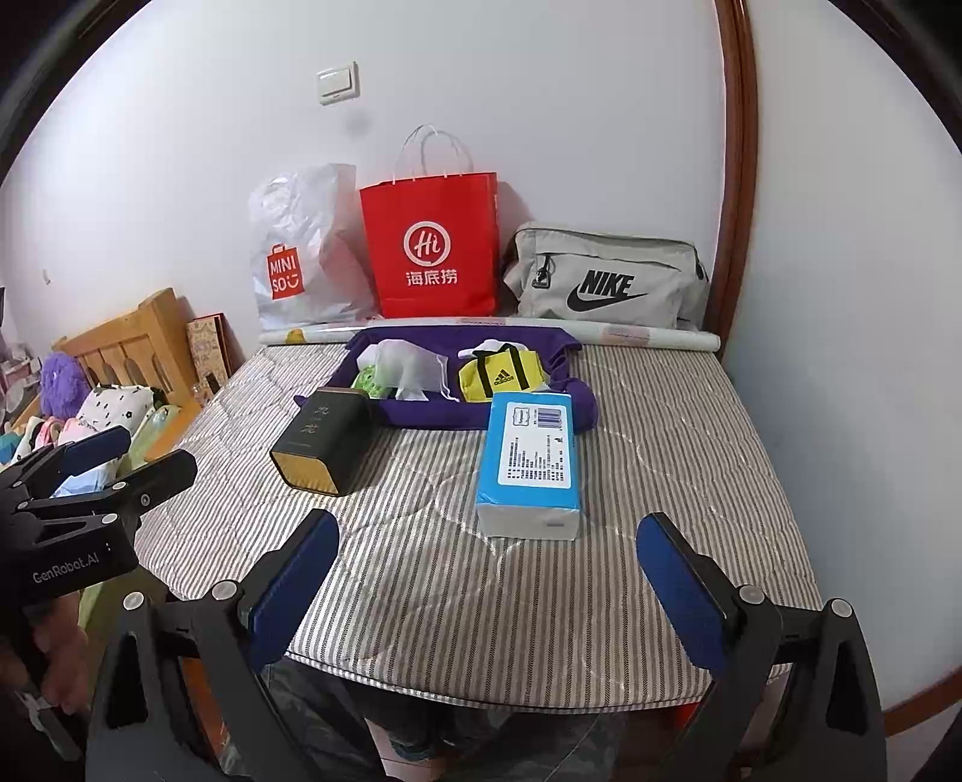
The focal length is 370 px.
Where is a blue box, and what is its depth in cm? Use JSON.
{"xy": [533, 461], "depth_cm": 33.7}
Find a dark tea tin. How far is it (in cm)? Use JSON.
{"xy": [322, 443], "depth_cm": 36.0}
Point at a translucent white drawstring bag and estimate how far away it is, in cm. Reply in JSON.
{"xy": [403, 367], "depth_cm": 50.4}
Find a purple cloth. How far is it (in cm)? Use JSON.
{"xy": [433, 406], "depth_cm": 44.4}
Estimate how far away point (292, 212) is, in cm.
53.6
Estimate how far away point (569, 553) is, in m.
0.32
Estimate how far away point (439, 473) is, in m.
0.41
